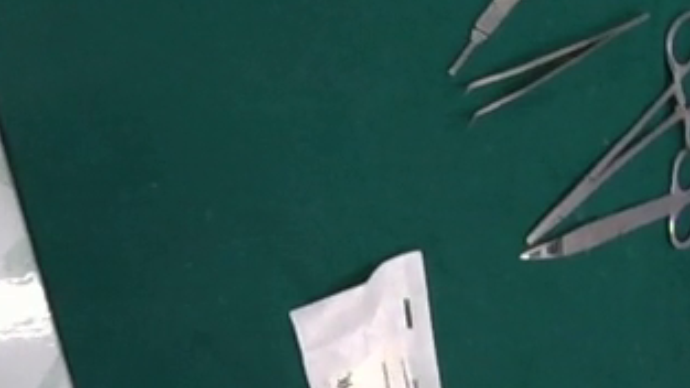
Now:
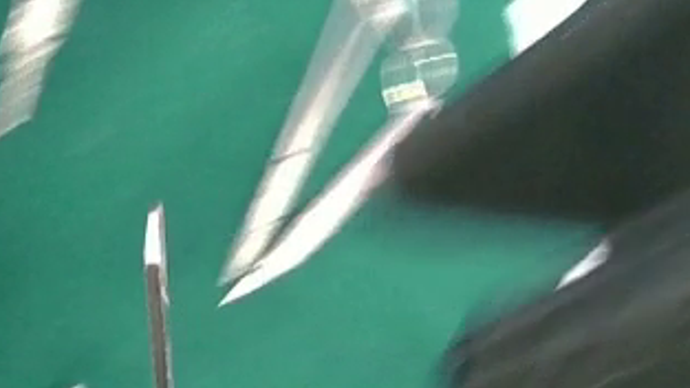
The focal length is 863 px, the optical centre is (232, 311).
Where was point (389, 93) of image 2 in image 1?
[660, 170]
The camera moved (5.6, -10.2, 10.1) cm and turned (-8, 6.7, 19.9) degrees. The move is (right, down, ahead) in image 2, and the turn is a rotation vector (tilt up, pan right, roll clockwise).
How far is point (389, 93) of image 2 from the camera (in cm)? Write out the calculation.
Match in image 1: (660, 170)
Lens distortion: small
Corrected for the turn = (660, 170) rotated by (8, -6.7, -19.9) degrees = (465, -68)
Shift in y = -68 - 93 = -161 px
Pixels from centre = -68 - 311 = -379 px
Depth = (focal length * move down - pixels from centre * move ahead) / shift = (863 * (-10.2) - (-379) * 10.1) / (-161) = (-8802.6 - (-3827.9)) / (-161) = -4974.7 / (-161) = 30.9 cm
